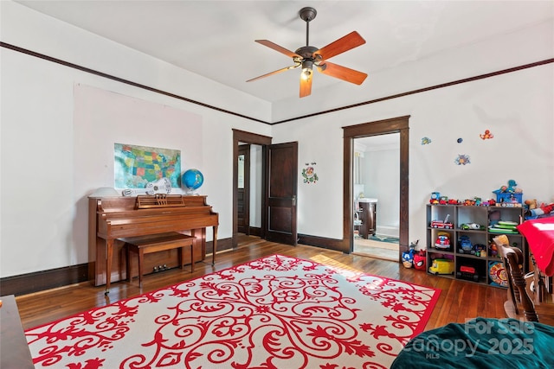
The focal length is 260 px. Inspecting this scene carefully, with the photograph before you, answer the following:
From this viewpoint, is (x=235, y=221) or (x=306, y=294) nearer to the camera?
(x=306, y=294)

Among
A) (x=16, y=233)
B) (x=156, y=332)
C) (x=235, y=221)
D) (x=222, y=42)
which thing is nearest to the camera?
(x=156, y=332)

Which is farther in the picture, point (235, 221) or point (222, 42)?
point (235, 221)

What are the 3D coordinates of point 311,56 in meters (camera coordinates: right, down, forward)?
(0.37, -1.40, 2.86)

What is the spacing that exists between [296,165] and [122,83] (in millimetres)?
3435

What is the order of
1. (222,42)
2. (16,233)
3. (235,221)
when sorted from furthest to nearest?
(235,221) > (222,42) > (16,233)

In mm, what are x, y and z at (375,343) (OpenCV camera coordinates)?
(770, 1249, 2057)

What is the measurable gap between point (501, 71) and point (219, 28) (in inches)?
146

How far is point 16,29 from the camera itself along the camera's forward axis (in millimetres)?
2941

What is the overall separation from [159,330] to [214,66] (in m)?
3.88

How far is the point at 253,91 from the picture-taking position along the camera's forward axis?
17.9ft

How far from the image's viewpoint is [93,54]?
11.5 feet

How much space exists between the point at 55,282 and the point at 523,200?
5.85 meters

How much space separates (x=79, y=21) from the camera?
3227 mm

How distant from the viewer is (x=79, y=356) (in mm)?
1884

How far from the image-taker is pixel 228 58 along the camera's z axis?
4086 millimetres

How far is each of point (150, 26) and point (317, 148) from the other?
11.3ft

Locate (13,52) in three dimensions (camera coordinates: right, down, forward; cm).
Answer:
(-295, -148, 294)

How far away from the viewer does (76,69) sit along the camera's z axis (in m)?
3.37

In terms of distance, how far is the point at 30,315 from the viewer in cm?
248

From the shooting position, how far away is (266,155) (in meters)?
6.15

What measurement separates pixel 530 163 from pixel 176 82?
5190mm

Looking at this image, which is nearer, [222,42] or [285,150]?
[222,42]
